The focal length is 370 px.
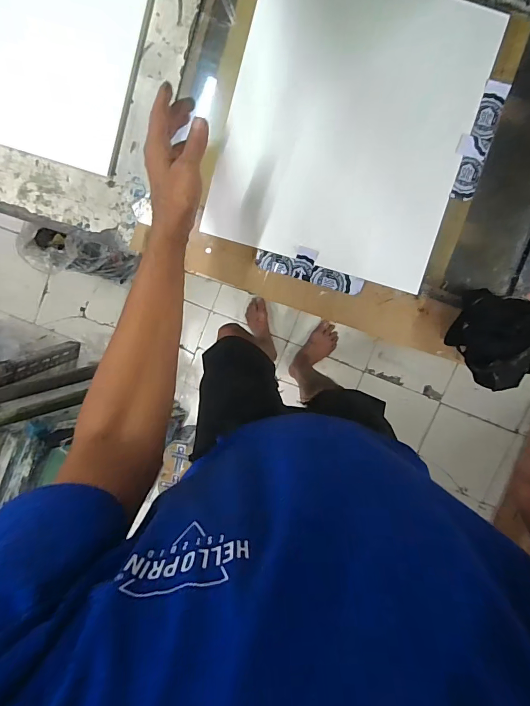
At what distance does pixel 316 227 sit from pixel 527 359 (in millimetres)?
319

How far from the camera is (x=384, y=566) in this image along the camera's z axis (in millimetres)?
240

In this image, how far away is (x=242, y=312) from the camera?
1.358 meters

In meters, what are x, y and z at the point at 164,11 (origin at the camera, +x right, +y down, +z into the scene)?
(-0.136, -0.466, 0.456)

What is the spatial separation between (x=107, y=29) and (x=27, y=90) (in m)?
0.190

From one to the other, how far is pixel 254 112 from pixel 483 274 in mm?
388

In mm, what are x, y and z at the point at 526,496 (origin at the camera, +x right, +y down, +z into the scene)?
(235, 124, 335)

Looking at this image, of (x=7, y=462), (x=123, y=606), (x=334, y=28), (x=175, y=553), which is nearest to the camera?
(x=123, y=606)

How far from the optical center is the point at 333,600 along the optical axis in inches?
8.31

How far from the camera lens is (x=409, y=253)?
1.644 feet

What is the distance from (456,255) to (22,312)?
150.7 cm

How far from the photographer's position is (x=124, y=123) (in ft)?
1.649

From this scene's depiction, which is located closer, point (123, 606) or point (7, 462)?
point (123, 606)

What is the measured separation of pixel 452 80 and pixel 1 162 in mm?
643

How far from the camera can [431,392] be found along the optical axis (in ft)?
4.429

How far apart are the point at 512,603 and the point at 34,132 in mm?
892

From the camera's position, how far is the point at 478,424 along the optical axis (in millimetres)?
1400

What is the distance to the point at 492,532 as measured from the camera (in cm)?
29.6

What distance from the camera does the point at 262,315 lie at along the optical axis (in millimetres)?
1301

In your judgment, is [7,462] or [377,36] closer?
[377,36]

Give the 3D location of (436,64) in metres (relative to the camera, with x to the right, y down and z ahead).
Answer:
(0.229, -0.386, 0.430)

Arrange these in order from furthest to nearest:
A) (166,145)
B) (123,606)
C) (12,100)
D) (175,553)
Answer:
(12,100) → (166,145) → (175,553) → (123,606)

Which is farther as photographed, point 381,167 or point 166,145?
point 381,167
